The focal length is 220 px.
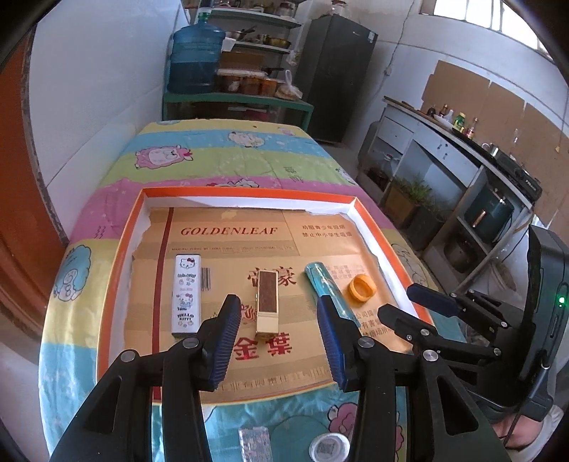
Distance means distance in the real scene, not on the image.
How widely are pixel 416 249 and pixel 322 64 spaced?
1821mm

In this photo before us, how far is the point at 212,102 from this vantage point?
1.477 meters

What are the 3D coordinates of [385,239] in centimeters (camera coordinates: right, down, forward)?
(13.4, -0.5, 25.7)

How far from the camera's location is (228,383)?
0.454ft

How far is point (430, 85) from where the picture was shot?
1.164 meters

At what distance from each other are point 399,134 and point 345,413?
60.88 inches

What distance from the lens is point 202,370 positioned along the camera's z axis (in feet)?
0.218

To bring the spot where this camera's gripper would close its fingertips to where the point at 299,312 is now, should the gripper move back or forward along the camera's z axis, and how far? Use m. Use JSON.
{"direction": "forward", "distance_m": 0.066}

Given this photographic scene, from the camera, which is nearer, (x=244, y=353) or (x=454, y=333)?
(x=244, y=353)

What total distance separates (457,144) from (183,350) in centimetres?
134.9

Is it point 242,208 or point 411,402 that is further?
point 242,208

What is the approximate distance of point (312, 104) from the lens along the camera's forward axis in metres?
1.839

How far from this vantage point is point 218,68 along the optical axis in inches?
32.35

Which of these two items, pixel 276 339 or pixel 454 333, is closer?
pixel 276 339

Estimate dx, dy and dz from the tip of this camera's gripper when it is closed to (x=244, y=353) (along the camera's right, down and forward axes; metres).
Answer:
(-0.028, 0.053, 0.029)

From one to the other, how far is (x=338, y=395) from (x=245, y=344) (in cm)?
9.0

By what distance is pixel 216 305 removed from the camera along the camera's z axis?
182 millimetres

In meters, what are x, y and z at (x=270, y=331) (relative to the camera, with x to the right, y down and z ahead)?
(-0.008, 0.067, 0.160)

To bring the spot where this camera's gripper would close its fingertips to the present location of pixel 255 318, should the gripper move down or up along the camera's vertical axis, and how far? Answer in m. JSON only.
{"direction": "down", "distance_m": 0.030}

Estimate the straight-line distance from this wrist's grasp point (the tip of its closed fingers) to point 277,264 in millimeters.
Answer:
98

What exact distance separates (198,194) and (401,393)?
31.5cm

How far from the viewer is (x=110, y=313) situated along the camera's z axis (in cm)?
12.8

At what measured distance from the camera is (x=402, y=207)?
124.8 cm

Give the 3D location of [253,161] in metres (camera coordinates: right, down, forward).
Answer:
(-0.050, -0.156, 0.393)

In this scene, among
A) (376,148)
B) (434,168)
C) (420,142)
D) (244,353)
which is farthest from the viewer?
(376,148)

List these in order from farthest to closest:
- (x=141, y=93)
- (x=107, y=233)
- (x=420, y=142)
1. (x=420, y=142)
2. (x=141, y=93)
3. (x=107, y=233)

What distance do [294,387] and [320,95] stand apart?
2.311 meters
